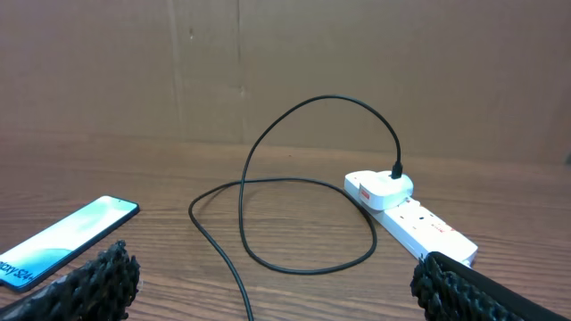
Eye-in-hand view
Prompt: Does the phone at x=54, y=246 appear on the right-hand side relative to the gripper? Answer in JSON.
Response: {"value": false}

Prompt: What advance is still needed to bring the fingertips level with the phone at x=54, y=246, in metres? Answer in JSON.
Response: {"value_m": 0.195}

